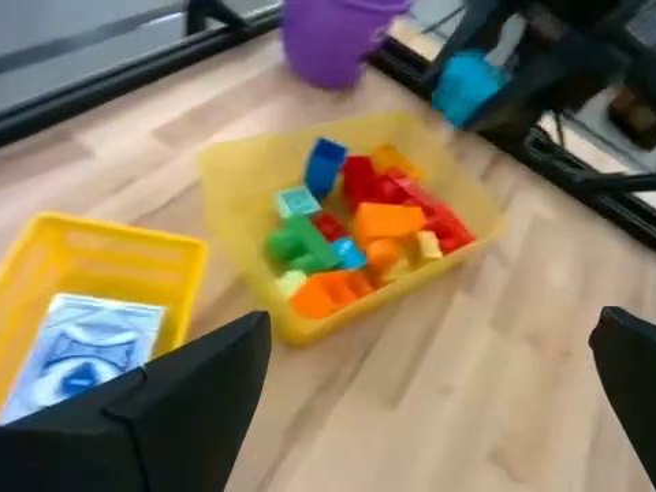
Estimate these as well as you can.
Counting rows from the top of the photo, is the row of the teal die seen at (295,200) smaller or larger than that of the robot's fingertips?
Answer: Smaller
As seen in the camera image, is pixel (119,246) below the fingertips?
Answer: No
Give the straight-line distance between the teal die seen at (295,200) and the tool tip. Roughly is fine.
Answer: About 13 in
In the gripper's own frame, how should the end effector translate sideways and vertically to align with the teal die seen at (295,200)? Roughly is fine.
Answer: Left: 4 in / down: 2 in
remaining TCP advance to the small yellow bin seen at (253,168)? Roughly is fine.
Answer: About 13 in
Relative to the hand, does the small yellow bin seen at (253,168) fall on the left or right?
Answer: Left
